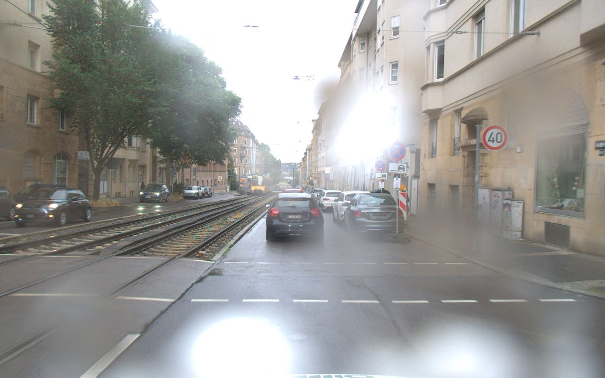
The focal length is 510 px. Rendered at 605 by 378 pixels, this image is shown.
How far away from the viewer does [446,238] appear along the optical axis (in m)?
15.4

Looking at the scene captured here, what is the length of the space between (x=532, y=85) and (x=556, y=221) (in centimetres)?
390

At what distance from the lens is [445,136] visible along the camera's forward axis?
2222 cm

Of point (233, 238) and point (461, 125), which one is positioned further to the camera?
point (461, 125)

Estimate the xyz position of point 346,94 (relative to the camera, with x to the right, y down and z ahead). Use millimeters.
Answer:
(4874, -10898, 63231)

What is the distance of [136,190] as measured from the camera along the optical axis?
2087 inches

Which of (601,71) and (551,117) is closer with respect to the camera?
(601,71)

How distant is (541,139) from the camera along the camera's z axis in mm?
13625

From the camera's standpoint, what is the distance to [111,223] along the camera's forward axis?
833 inches

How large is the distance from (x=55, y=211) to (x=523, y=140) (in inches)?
664

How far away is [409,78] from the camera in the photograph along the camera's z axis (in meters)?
31.4

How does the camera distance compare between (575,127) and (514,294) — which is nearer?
(514,294)

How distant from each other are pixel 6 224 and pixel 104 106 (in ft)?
34.9

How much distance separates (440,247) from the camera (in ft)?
44.4

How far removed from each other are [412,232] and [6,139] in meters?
23.8

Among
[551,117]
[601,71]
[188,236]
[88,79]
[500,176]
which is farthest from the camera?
[88,79]

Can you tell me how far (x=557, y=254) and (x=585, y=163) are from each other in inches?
81.1

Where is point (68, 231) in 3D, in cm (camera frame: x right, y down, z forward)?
(-812, 147, 1731)

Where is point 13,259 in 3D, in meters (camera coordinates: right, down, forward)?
(-5.89, 1.40, 10.19)

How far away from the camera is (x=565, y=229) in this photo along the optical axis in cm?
1245

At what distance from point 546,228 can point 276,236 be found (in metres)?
7.37

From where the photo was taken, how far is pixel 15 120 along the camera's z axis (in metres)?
29.7

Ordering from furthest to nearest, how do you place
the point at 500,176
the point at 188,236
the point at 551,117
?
the point at 188,236 > the point at 500,176 > the point at 551,117
